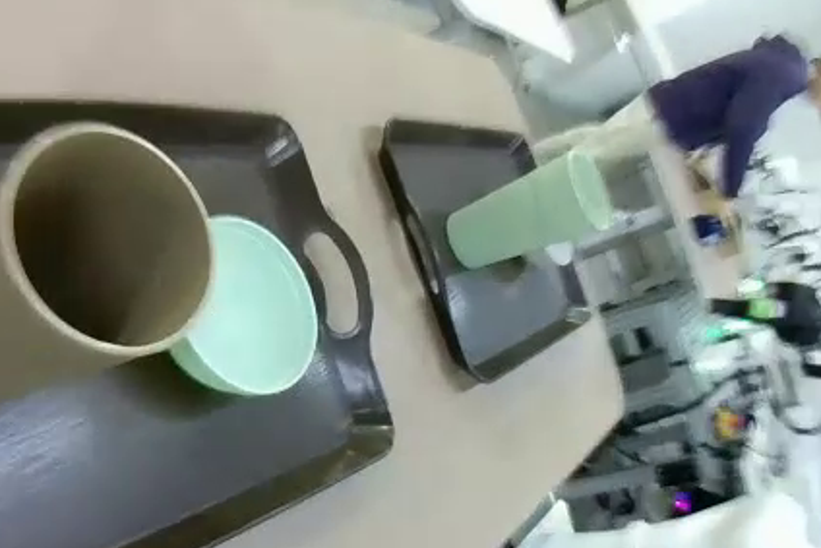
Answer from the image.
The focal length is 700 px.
Input: Which way should a virtual pan shift the view, right or left, so that the mint green bowl seen at (252, 337) drifts toward the centre?
Output: left
Input: Would it be a mistake to say the sage green tumbler seen at (556, 202) is farther from the camera than the tan tumbler seen at (80, 277)?
Output: no
Input: If the gripper traveled in a straight line from the camera to each object, which trip would be shorter, the sage green tumbler seen at (556, 202) or the tan tumbler seen at (80, 277)?
Output: the tan tumbler
